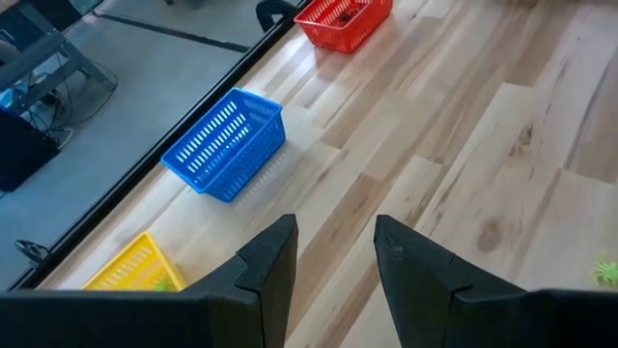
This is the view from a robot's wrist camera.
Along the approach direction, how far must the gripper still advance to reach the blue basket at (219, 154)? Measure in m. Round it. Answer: 0.36 meters
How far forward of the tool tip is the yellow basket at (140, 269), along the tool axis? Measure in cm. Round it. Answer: 21 centimeters
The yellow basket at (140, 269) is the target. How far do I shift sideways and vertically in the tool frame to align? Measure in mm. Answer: left 214 millimeters and down 175 millimeters
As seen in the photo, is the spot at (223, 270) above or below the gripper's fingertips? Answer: below
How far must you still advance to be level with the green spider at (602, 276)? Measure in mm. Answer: 111 millimeters
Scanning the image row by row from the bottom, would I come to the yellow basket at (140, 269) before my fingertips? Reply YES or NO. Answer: YES
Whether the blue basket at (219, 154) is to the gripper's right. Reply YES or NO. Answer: NO
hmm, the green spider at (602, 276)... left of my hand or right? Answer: right
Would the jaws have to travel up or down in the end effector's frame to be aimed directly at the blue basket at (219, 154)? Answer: down
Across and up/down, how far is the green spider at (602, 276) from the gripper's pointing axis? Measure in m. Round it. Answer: right 0.22 meters and down 0.11 meters
